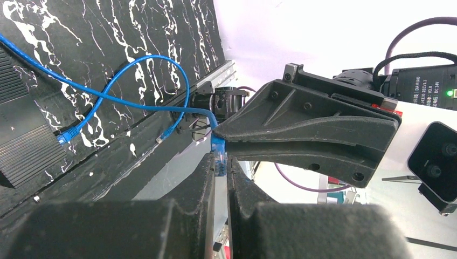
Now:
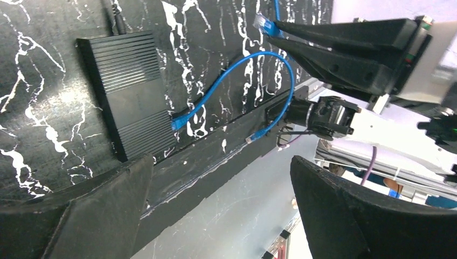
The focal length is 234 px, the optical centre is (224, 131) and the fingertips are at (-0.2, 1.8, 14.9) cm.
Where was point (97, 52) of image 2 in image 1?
out of view
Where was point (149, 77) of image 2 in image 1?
[13, 96]
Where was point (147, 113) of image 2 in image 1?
[21, 131]
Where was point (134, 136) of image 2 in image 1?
[11, 156]
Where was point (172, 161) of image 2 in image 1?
[75, 175]
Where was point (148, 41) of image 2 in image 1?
[1, 60]
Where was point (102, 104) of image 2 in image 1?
out of view
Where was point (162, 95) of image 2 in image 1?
[37, 112]
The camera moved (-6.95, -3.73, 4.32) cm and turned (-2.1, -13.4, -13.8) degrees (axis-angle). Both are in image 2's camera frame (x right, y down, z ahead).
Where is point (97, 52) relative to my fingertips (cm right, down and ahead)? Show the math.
Same point in image 1: out of view, so can't triangulate
Depth by eye ≈ 20.8 cm
Right of the camera ≈ -11.4 cm
Down from the camera ≈ -7.2 cm
From the fingertips = (right, down, depth) - fingertips = (-11.4, -7.2, 20.8) - (-0.2, 1.8, 14.9) = (-11.2, -9.0, 5.9) cm
Between the fingers? no
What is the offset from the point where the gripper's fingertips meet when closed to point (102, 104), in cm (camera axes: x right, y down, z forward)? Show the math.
Same point in image 1: out of view, so can't triangulate
Depth by eye ≈ 24.1 cm
Right of the camera = (x - centre x) × depth / focal length = (102 - 224) × 24.1 / 234 = -12.6 cm
Down from the camera = (y - centre y) × depth / focal length = (104 - 131) × 24.1 / 234 = -2.8 cm
From the fingertips = (right, down, depth) - fingertips = (-12.6, -2.8, 24.1) - (-0.2, 1.8, 14.9) = (-12.4, -4.6, 9.2) cm
Between the fingers? no
